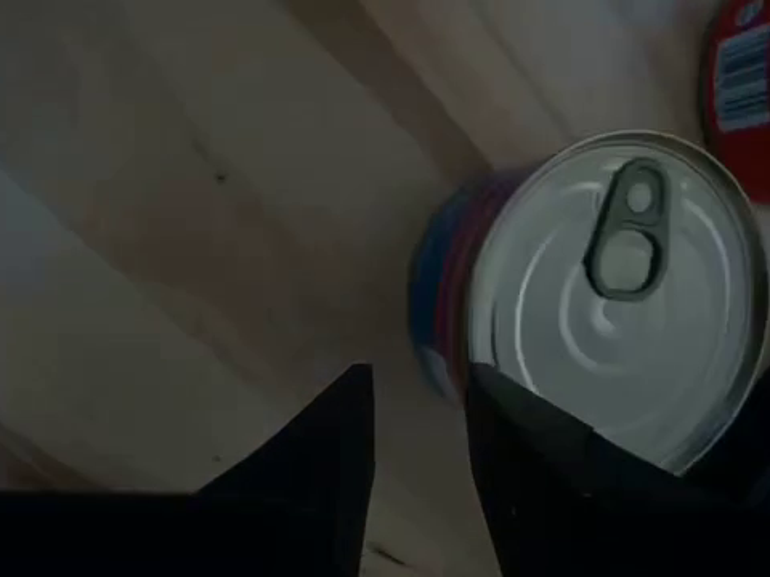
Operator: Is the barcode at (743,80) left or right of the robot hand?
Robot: The answer is right.
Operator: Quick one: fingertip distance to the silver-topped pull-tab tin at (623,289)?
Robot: Something like 5.1 centimetres.
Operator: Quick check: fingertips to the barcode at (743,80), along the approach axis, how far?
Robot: 6.7 centimetres more.
